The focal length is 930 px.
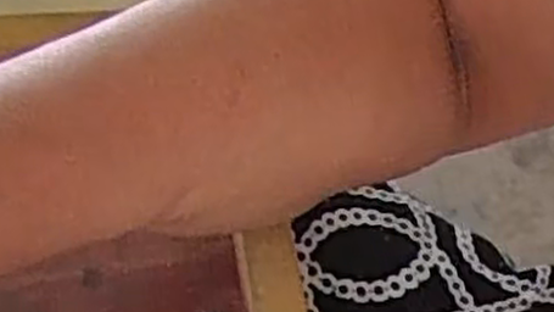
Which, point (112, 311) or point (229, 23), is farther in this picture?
point (112, 311)

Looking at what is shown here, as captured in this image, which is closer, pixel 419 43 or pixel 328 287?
pixel 419 43

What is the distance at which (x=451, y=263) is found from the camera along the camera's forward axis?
16.65 inches

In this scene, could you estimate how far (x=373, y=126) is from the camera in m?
0.285

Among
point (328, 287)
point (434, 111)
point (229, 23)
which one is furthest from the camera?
point (328, 287)

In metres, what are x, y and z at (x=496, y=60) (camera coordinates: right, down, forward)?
(0.068, -0.030, 0.293)

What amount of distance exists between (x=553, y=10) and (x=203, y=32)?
108 millimetres

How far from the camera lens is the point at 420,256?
1.376 ft

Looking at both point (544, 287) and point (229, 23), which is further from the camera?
point (544, 287)

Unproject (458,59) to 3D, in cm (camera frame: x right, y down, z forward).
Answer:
(5.8, -3.1, 29.9)

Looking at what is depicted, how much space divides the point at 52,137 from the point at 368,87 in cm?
11.1

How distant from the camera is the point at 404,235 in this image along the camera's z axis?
0.422 m

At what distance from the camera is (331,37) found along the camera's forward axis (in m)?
0.290

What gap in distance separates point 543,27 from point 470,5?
2.5 centimetres

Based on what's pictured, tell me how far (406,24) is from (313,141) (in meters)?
0.057

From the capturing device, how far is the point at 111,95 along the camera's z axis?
9.03 inches

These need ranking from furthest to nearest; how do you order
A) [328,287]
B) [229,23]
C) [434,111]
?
[328,287]
[434,111]
[229,23]

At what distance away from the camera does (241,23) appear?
270 millimetres

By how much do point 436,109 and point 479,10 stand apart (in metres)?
0.034

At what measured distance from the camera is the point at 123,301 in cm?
31.6

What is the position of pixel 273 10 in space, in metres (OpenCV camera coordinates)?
(-0.001, -0.044, 0.283)

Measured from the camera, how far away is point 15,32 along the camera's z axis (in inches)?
15.12

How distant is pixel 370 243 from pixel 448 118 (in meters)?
0.123
